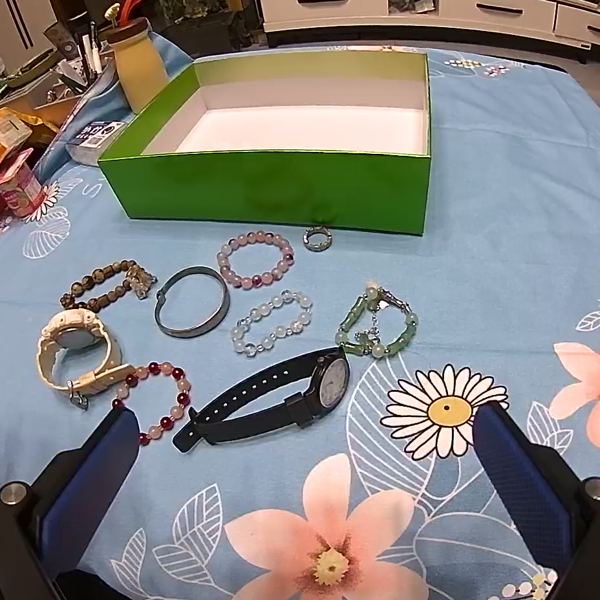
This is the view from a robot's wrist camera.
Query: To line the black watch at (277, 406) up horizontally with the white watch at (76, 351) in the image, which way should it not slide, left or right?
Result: right
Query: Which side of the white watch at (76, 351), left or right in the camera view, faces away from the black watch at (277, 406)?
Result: left
